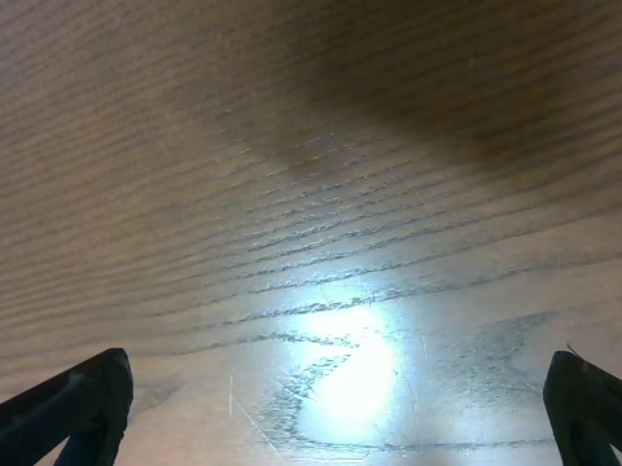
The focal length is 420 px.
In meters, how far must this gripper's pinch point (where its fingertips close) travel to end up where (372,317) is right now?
0.074

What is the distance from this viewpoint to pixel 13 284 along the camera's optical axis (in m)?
0.205

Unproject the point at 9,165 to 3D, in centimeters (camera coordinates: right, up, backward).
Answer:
(-13.0, 3.0, -18.9)

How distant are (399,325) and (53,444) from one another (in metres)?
0.120

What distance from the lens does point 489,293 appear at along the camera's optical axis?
15.3 cm

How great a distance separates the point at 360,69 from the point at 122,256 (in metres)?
0.127

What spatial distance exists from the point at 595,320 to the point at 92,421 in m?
0.158

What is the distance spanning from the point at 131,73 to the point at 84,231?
7.1 centimetres

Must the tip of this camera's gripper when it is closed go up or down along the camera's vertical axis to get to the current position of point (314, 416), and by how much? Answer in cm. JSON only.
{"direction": "down", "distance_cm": 4.6}

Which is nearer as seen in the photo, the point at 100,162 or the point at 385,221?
the point at 385,221

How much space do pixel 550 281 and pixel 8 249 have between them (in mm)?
232

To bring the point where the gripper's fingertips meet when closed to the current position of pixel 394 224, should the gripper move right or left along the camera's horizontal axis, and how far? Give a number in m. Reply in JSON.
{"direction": "right", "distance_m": 0.025}

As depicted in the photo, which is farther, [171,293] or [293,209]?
[171,293]

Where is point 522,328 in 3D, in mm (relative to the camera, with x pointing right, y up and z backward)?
(80, -36, -153)

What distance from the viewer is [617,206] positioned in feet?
0.444

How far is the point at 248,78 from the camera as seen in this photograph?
0.509ft

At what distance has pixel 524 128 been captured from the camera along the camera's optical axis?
13.7cm

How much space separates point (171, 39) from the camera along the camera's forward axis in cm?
15.9

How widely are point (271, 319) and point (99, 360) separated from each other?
94 millimetres

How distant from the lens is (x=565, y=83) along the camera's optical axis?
131mm

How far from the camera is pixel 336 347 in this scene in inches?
6.81

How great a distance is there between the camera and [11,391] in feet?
0.729

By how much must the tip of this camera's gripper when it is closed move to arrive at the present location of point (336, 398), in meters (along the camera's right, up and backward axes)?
(0.005, -0.036, -0.084)

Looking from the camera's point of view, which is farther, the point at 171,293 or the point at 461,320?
the point at 171,293

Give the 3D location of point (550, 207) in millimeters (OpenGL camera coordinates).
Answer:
(83, 9, -141)
